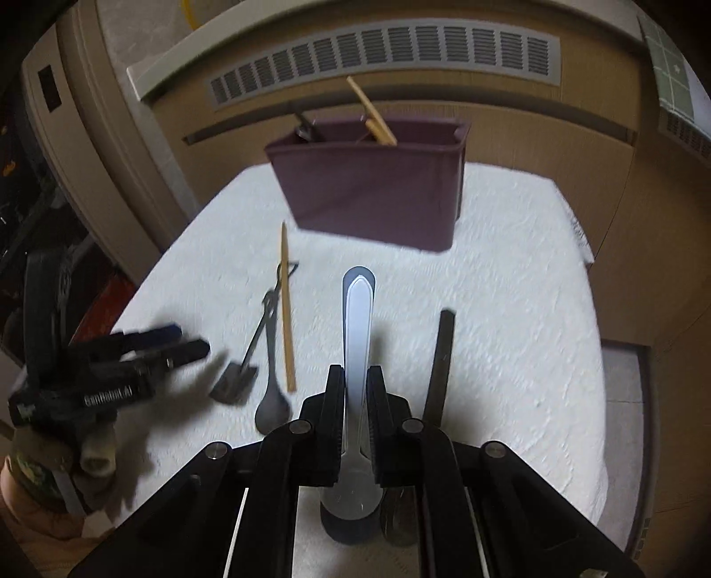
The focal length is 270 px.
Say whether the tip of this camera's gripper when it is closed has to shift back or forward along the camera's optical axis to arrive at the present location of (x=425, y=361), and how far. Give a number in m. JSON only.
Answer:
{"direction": "forward", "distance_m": 0.056}

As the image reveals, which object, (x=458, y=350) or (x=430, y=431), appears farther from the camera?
(x=458, y=350)

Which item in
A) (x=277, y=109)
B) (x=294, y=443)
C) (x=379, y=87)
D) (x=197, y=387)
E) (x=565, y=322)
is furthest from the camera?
(x=277, y=109)

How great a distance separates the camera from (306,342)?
213mm

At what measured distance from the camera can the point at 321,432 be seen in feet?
0.26

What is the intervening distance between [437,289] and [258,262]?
18.9 centimetres

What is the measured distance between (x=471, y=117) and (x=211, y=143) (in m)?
0.51

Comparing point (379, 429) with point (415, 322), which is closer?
point (379, 429)

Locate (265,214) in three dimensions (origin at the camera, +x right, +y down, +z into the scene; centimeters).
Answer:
(-12.2, -11.9, 34.7)

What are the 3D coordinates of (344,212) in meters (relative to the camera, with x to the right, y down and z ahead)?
(-0.010, -0.087, 0.255)

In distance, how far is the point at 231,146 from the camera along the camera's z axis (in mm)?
461

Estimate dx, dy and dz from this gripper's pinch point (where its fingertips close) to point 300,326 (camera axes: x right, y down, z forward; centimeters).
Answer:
(-4.6, -1.6, 9.5)

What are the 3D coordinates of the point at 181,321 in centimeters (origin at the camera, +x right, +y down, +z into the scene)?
(-18.9, 2.2, 25.4)

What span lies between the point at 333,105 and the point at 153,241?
59.0cm

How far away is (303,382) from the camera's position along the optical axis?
193 mm

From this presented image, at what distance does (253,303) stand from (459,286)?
7.43 inches

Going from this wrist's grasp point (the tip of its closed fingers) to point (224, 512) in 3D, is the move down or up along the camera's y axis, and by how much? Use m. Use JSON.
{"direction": "down", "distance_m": 0.018}

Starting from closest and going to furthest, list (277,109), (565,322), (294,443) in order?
1. (294,443)
2. (565,322)
3. (277,109)

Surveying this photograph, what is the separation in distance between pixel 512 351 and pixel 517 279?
0.239 ft

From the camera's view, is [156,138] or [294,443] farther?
[156,138]

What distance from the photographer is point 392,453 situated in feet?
0.23

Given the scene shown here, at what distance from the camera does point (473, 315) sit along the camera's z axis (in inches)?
7.85

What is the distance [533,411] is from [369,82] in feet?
1.43

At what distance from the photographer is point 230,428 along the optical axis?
6.95 inches

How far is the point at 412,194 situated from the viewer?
0.21 meters

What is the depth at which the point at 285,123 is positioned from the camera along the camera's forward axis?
1.315 feet

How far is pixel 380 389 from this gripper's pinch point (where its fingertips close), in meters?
0.03
